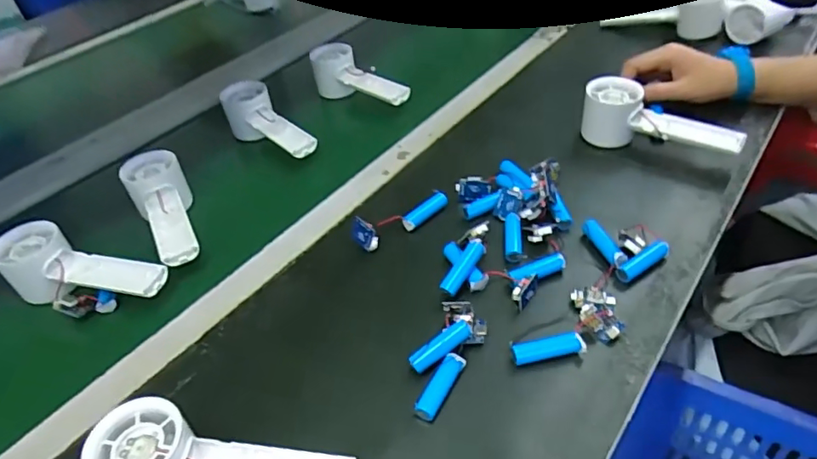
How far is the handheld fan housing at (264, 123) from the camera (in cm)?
66.5
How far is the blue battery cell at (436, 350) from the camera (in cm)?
41.0
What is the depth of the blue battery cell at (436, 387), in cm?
39.3
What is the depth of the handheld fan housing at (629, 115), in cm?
57.4
